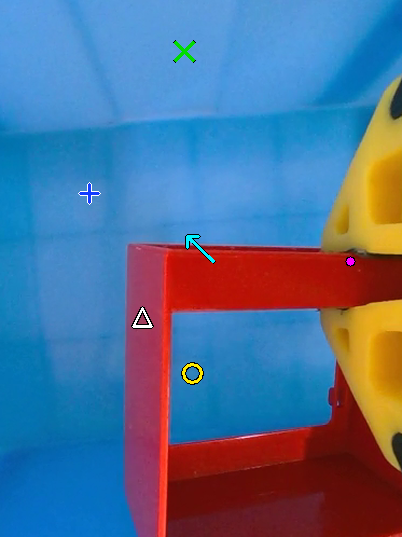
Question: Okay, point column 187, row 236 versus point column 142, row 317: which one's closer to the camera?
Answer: point column 142, row 317

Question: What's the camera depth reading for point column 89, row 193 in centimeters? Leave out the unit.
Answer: 16.6

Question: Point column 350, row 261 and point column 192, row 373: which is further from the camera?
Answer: point column 192, row 373

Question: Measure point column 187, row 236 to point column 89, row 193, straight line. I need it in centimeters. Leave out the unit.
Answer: 4.2

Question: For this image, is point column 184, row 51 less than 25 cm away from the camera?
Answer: yes

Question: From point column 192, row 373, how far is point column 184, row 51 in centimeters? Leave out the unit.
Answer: 11.3

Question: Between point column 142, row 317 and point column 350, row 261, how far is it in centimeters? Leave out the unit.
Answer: 3.8

